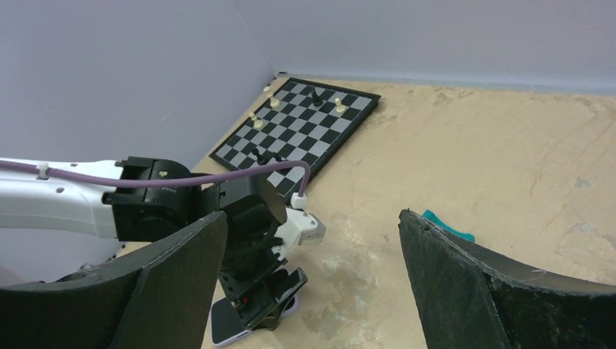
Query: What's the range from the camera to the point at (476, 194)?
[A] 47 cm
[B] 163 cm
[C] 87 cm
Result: [A]
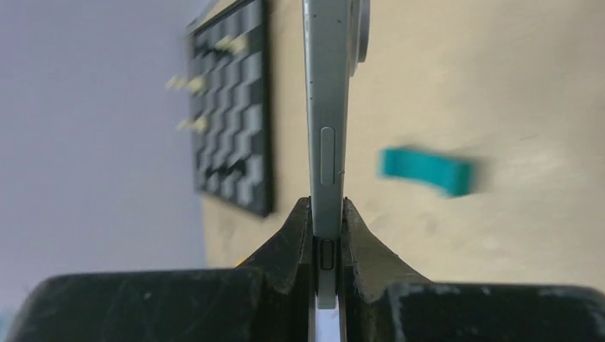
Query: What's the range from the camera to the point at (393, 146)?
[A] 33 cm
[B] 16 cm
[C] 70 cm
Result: [A]
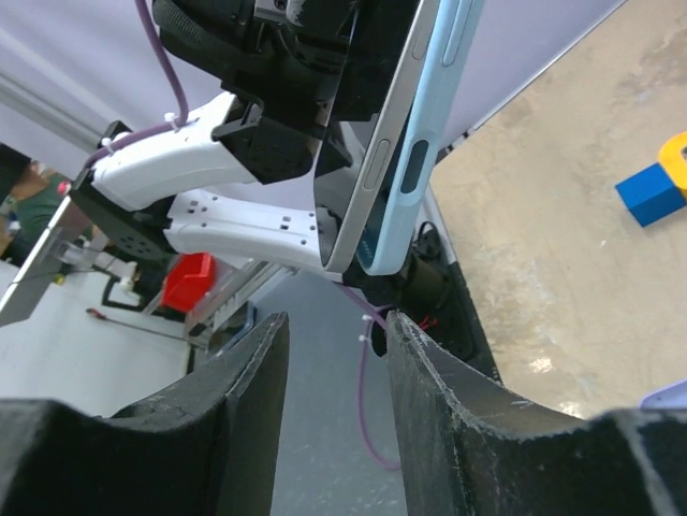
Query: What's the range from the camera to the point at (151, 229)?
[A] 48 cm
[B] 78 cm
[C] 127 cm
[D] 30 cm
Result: [A]
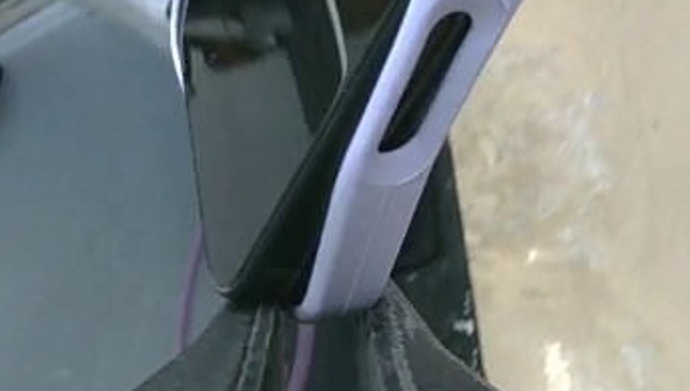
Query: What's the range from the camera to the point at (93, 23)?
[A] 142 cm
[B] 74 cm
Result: [B]
